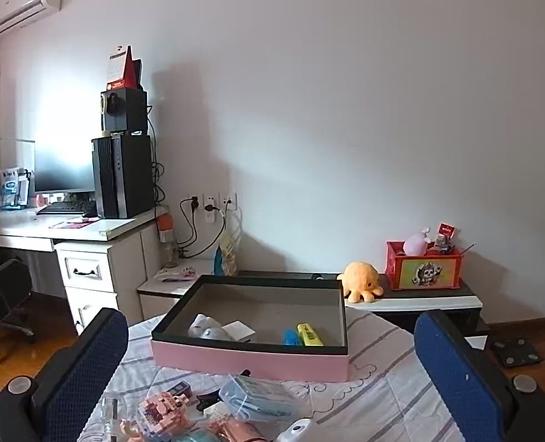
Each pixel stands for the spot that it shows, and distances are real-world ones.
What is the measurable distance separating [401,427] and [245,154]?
144.0 centimetres

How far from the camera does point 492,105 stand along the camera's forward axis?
1.390 metres

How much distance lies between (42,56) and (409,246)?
8.064 feet

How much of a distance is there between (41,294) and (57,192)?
0.944m

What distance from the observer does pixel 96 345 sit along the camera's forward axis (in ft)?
0.285

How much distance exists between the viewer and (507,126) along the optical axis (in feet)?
4.578

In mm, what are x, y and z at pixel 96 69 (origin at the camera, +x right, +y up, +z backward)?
(-1020, 876, -1654)

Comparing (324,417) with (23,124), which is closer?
(324,417)

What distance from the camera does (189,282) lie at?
145.0 centimetres

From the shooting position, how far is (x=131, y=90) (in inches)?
55.26

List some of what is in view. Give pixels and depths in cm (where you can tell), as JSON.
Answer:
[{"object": "box", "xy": [253, 362], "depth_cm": 44.2}, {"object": "low cabinet", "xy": [420, 304]}]

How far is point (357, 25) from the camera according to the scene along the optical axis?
142.7 centimetres

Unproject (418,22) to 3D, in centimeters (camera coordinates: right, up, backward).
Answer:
(72.6, 97.4, -137.2)

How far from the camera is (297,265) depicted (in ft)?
5.542

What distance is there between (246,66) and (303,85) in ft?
0.972

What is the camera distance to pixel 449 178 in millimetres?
1497

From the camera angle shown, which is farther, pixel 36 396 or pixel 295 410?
pixel 295 410

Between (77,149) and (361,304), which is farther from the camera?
(77,149)
